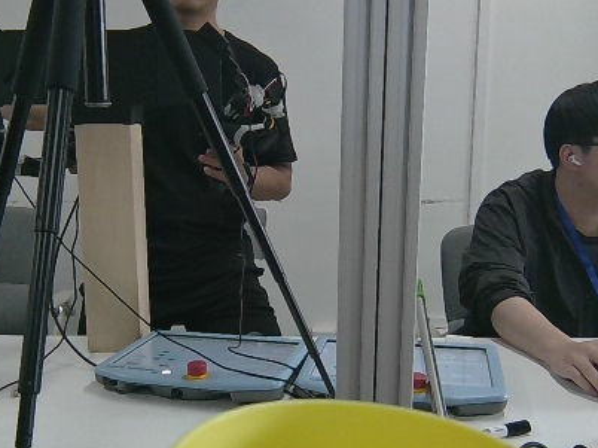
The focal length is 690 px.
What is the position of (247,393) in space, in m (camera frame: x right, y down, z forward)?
(-0.072, 0.239, 0.966)

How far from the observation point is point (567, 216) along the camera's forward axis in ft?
4.91

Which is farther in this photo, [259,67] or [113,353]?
[259,67]

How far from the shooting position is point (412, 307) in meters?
0.54

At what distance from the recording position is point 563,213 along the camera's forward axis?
1.49m

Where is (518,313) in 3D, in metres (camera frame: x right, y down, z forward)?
(0.393, 0.160, 1.240)

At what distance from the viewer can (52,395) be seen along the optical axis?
1017mm

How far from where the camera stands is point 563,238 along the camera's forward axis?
1482mm

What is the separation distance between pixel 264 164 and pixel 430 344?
64.8cm

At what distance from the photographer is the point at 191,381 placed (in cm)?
98.1

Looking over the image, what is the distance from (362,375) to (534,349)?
711mm

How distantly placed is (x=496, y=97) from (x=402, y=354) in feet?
6.86

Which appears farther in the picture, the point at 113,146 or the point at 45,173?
the point at 113,146

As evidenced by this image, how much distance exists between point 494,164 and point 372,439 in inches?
97.57

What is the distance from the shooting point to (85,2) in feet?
1.82

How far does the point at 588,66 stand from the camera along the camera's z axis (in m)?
2.46
